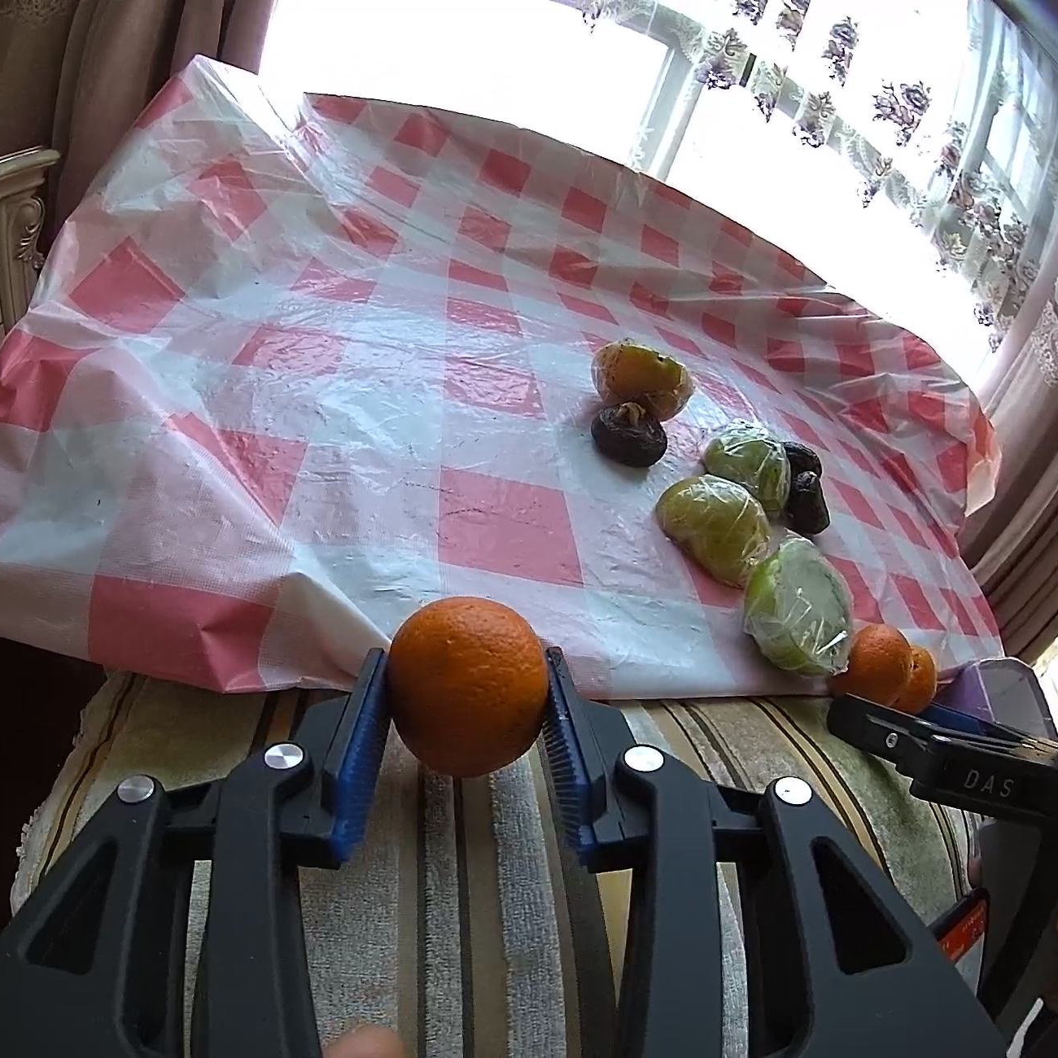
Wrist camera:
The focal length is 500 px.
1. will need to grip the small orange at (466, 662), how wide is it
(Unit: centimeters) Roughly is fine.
Probably around 3 centimeters.
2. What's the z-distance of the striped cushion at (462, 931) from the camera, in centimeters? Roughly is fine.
It's 9 centimeters away.
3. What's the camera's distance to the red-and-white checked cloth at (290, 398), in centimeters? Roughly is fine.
I'd say 22 centimeters.
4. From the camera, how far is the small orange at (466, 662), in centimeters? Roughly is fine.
10 centimeters, roughly.
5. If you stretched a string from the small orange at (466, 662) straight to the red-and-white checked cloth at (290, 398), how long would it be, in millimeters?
175 millimeters or so.
